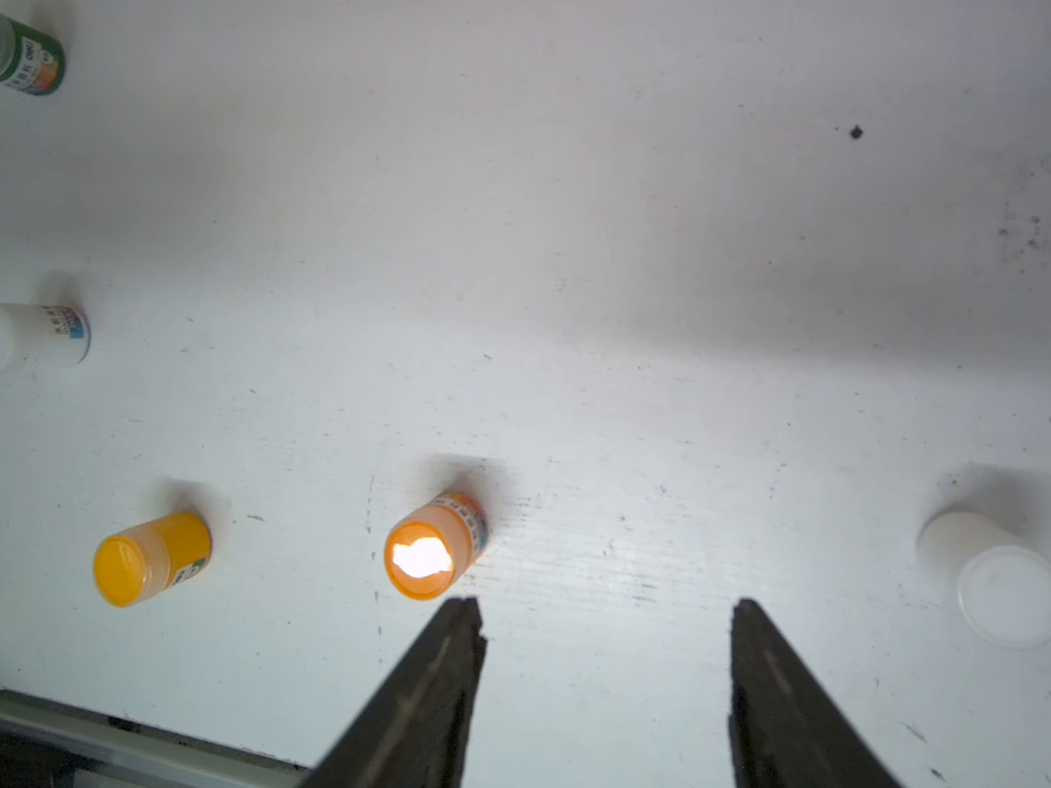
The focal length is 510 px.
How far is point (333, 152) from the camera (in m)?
0.256
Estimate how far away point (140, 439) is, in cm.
28.1
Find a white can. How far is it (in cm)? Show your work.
Position in the image: (19, 335)
Endpoints: (29, 305), (29, 365)
Span in pixels = 365 - 305 = 60 px
Real span ≈ 3.0 cm
Depth = focal length × real span / span in pixels = 510 × 3.0 / 60 = 25.5 cm
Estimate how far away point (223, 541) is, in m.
0.271
